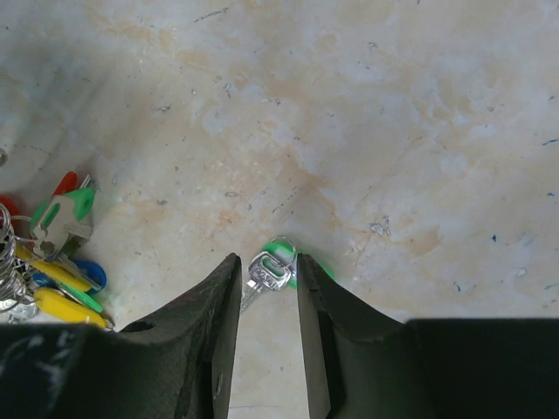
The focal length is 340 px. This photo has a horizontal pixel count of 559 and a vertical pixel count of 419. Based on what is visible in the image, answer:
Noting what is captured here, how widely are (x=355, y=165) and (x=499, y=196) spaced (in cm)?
7.9

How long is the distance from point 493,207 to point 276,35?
148 mm

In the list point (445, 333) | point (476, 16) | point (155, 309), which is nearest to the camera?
point (445, 333)

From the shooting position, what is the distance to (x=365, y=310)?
0.275ft

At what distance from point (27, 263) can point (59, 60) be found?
11.5 cm

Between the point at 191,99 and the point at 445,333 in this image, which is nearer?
the point at 445,333

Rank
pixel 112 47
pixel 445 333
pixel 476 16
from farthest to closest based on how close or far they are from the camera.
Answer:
pixel 112 47
pixel 476 16
pixel 445 333

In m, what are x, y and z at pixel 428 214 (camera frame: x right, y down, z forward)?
(0.083, 0.001, 0.189)

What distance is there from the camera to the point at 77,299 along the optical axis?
217mm

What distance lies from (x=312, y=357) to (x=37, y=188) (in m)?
0.206

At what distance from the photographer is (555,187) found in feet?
0.587

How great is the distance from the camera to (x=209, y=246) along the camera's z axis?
20.8 cm

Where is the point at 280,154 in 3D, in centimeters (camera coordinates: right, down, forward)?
(0.1, -3.2, 19.1)

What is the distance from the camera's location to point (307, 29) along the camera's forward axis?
0.174 m

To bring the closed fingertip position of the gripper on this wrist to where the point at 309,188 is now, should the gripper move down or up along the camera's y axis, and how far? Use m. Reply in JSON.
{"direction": "up", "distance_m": 0.033}

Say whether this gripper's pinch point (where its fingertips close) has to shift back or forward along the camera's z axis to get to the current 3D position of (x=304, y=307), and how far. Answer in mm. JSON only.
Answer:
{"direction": "back", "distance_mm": 38}

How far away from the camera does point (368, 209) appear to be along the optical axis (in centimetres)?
19.2

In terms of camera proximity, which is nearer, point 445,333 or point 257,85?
point 445,333

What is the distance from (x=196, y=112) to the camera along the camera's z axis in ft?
0.624

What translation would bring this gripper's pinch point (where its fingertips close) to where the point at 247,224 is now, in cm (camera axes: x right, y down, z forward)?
(-1.5, -1.3, 5.3)

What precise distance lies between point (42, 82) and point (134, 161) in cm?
6.9

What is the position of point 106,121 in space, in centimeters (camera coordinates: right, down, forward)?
(-10.0, -5.3, 19.7)

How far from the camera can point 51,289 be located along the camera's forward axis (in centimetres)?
21.7

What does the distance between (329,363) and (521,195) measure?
0.566ft

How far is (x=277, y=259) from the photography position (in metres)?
0.205

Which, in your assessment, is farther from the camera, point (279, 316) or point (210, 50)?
point (279, 316)

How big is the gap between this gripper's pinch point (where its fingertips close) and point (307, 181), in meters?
0.061
